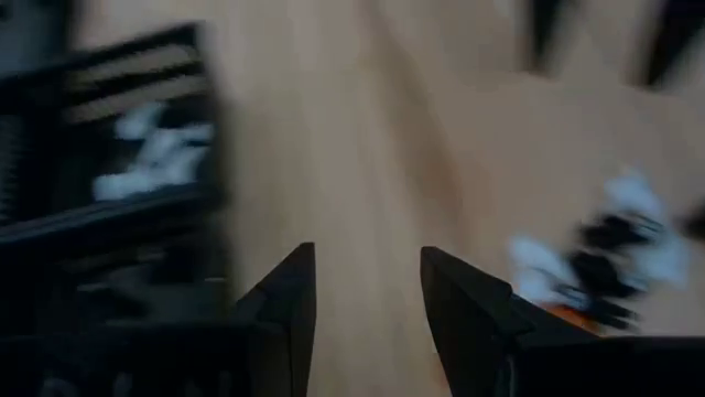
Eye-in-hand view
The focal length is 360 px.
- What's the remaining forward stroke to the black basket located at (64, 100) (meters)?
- 0.158 m.
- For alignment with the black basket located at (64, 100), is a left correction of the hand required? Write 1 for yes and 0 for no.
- 1
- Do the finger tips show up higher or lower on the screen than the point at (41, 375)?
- Higher.
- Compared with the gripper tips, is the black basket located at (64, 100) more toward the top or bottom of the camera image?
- Top.
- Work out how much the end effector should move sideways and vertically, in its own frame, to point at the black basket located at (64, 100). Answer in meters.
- Left by 0.214 m, then up by 0.038 m.
